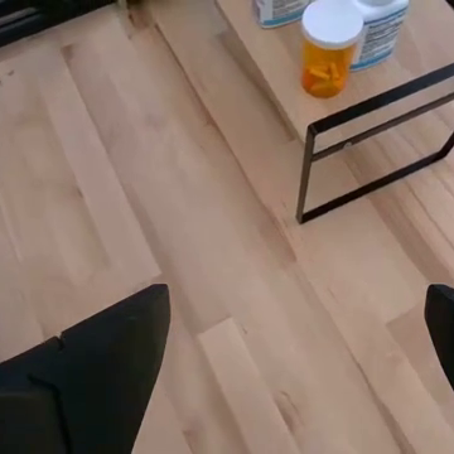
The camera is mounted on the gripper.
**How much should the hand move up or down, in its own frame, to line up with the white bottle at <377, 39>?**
Shift 8.4 centimetres up.

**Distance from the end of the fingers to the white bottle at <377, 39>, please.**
29.8 centimetres, roughly.

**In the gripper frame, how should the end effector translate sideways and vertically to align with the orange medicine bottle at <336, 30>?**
It's 4.1 centimetres right and 8.7 centimetres up.

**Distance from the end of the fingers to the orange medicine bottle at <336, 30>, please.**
25.2 centimetres, roughly.

